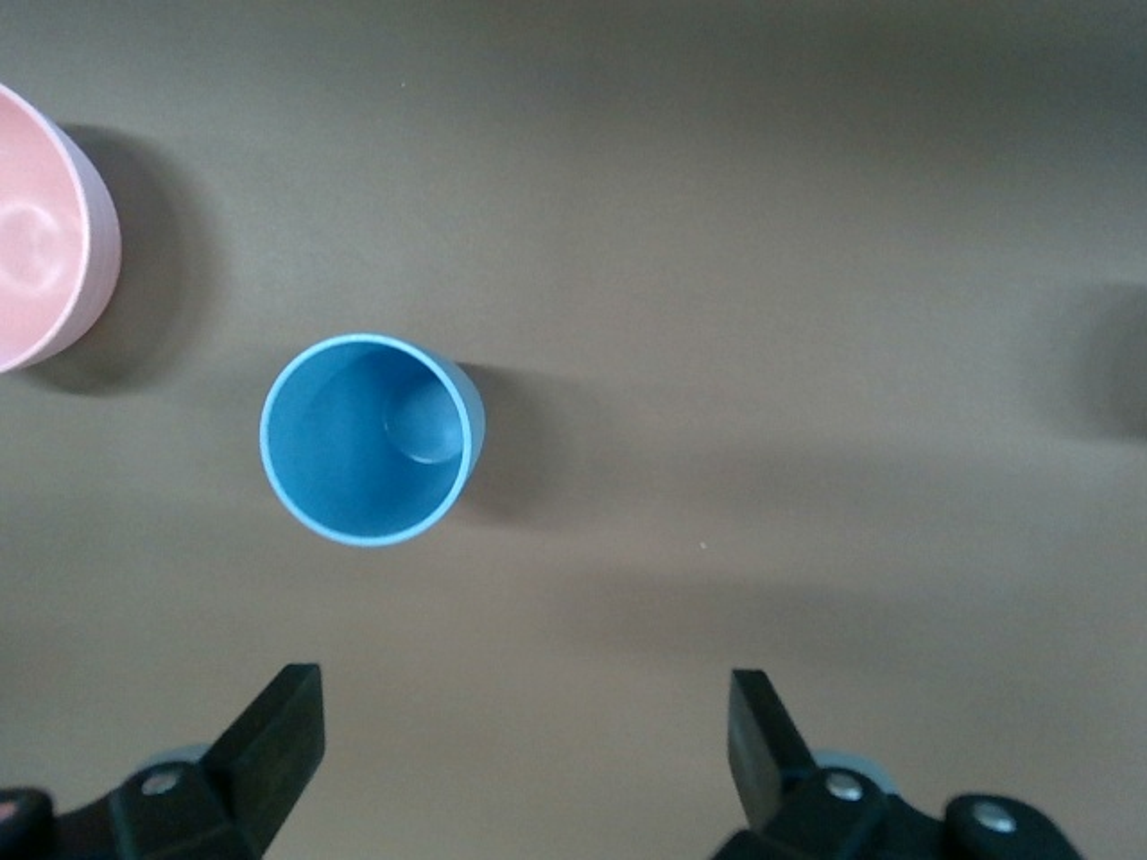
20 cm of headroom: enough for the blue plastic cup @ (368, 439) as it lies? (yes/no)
Yes.
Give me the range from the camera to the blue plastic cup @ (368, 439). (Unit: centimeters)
Roughly 34.0 cm.
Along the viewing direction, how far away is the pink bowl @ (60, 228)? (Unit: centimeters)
Roughly 33.7 cm.
